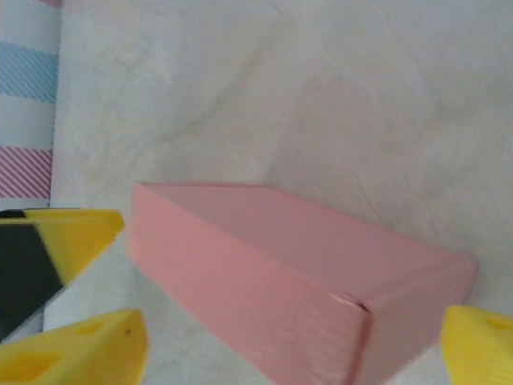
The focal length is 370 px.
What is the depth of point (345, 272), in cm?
12.7
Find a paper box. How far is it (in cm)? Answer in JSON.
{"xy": [299, 263], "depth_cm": 12.8}
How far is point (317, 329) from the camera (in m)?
0.114
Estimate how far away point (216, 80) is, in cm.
32.6
